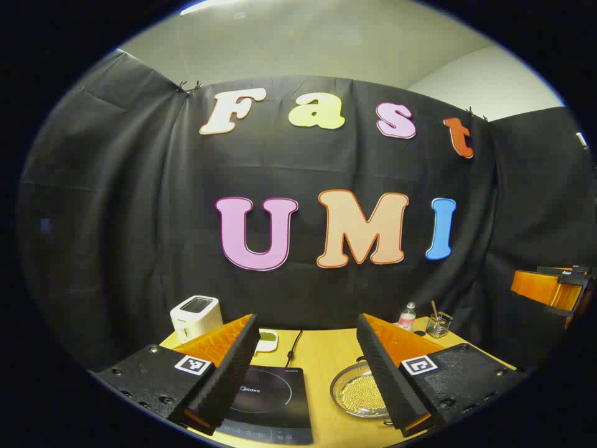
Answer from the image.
Q1. Give me the range from the camera to the surface at x=148, y=194.
A1. roughly 646 millimetres

Q2. I'd like the distance from the camera to the surface at x=440, y=277.
A2. roughly 659 millimetres

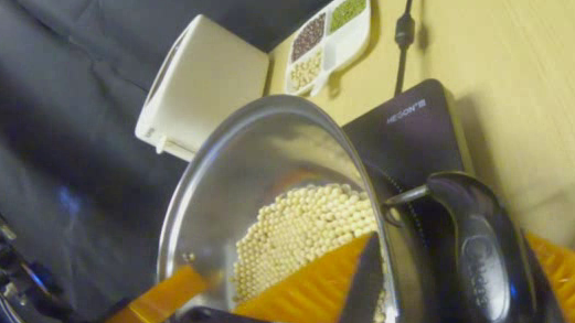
Q3. Give me the range from the camera to the surface at x=526, y=105.
A3. roughly 211 millimetres

Q4. I'd like the distance from the camera to the surface at x=336, y=73.
A4. roughly 433 millimetres

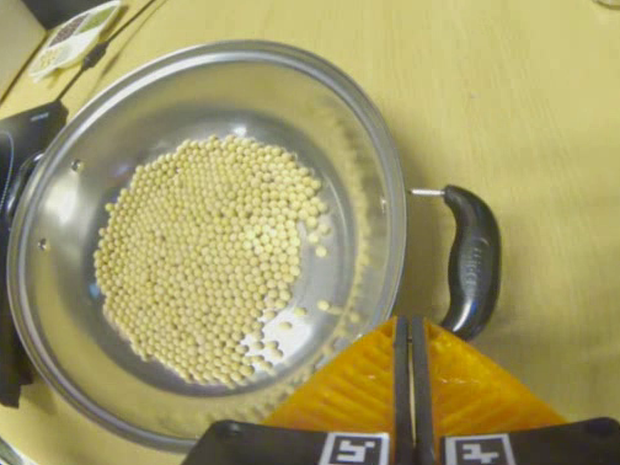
Q5. Give me the range from the camera to the surface at x=137, y=300.
A5. roughly 272 millimetres

Q6. I'd like the distance from the camera to the surface at x=541, y=58.
A6. roughly 252 millimetres

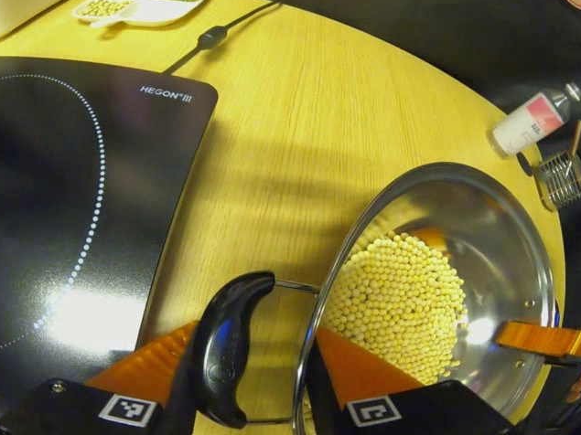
Q7. Give me the range from the camera to the surface at x=113, y=389.
A7. roughly 70 millimetres

Q8. I'd like the distance from the camera to the surface at x=136, y=185.
A8. roughly 126 millimetres

